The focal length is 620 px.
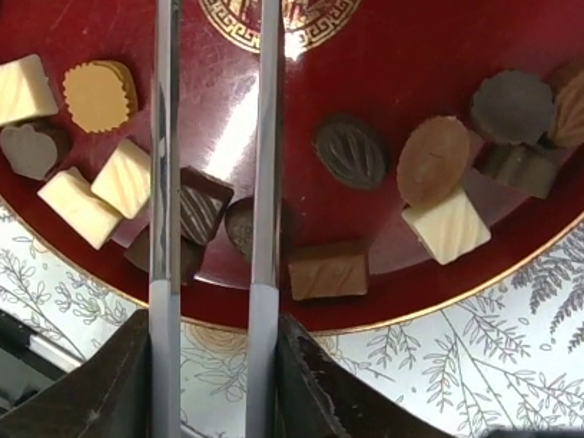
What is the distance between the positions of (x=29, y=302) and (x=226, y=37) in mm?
164

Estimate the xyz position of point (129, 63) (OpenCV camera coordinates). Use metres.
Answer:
(-0.070, -0.066, 0.261)

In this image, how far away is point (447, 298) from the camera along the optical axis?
10.22 inches

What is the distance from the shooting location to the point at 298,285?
0.270 metres

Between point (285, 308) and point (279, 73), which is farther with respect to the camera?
point (285, 308)

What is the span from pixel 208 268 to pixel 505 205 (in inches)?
5.12

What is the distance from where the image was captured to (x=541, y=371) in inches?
11.70

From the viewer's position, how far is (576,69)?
0.247 meters

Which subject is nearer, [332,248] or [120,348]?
[120,348]

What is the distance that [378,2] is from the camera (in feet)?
0.821

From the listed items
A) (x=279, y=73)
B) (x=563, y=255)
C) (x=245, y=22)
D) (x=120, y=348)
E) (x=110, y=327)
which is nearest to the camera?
(x=120, y=348)

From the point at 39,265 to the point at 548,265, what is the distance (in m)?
0.236

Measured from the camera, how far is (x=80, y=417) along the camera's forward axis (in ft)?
0.259

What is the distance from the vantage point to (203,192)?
0.261m

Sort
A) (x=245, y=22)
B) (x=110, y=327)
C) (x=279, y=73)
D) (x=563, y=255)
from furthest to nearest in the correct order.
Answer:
(x=110, y=327) > (x=563, y=255) > (x=245, y=22) > (x=279, y=73)

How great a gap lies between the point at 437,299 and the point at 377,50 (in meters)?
0.104

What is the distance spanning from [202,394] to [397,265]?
11.9 cm

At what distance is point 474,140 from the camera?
0.858 ft

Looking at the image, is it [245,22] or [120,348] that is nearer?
[120,348]

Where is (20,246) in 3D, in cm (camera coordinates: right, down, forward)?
(-13.4, 1.4, 29.2)

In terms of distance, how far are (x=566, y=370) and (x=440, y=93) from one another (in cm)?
14.2

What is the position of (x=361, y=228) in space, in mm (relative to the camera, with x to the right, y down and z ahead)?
(29, 4, 276)

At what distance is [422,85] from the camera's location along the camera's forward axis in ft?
0.849
